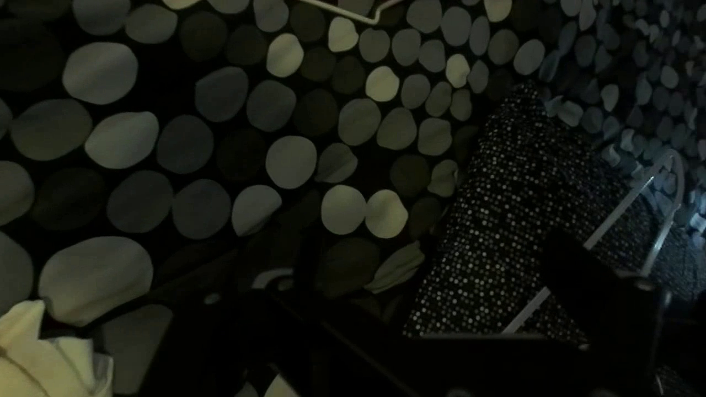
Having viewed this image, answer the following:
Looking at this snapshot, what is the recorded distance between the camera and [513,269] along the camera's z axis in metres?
0.44

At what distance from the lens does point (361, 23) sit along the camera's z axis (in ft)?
1.47

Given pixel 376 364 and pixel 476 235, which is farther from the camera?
pixel 476 235

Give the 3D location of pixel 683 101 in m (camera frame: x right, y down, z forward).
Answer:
(0.620, -0.188, 0.767)

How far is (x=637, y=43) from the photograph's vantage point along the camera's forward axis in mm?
671

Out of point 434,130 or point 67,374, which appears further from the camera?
point 434,130

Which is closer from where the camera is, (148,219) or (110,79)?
(110,79)

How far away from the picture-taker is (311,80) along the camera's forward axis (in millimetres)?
422

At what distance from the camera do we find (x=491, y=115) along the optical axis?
52.3 cm

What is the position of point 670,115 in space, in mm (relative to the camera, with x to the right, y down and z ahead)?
(585, -158, 751)

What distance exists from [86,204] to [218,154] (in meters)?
0.11

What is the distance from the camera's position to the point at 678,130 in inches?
30.38

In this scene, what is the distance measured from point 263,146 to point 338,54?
0.430 feet

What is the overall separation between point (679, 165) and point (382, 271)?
0.66 meters

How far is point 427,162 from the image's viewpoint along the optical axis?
1.623 feet

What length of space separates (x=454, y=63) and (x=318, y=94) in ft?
0.62

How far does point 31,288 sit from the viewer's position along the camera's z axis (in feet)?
1.03

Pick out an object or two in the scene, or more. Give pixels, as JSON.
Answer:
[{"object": "hanger", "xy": [617, 215]}]
